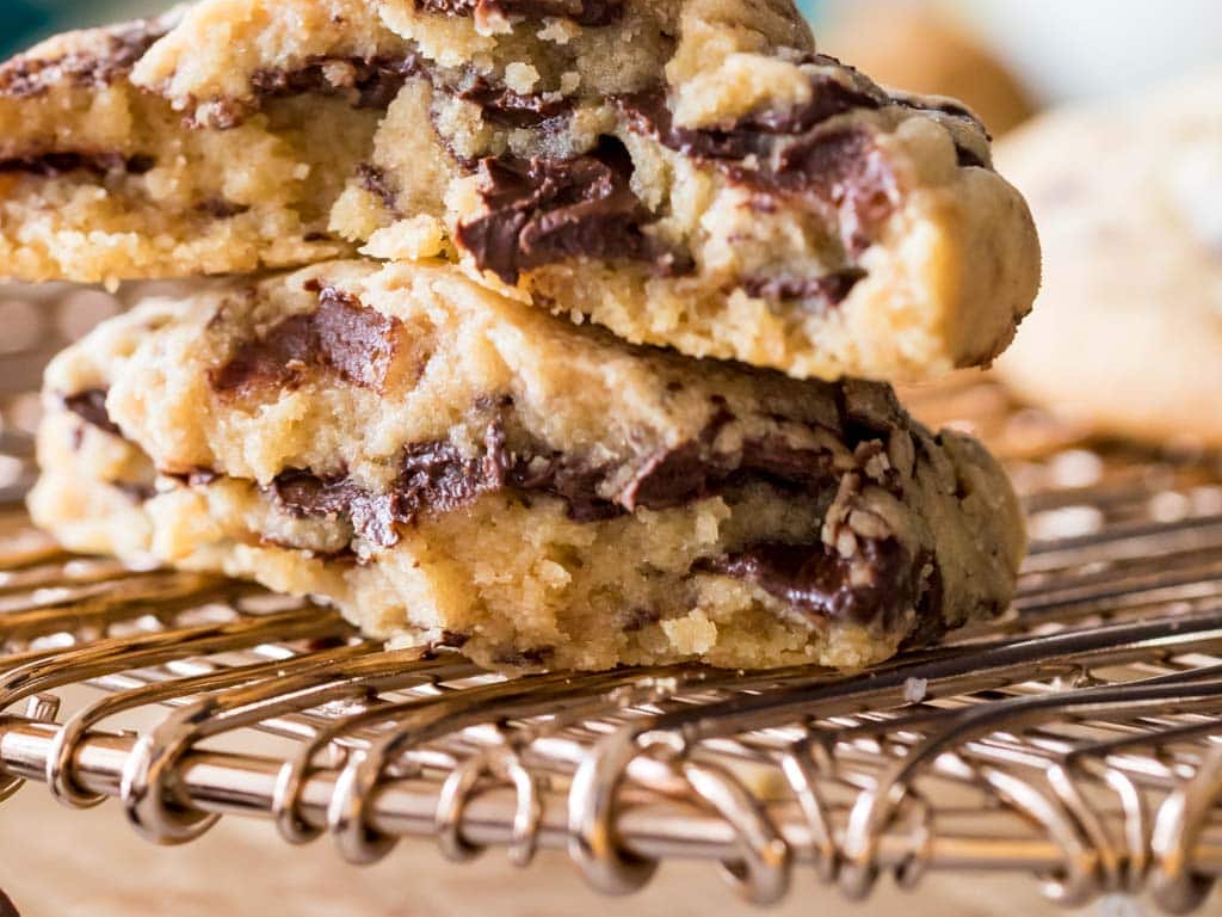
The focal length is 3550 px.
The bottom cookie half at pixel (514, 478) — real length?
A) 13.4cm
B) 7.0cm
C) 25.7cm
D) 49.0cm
B
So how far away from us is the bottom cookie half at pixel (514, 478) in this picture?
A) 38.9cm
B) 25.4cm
B
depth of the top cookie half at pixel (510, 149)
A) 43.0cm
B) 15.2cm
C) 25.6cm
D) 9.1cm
C
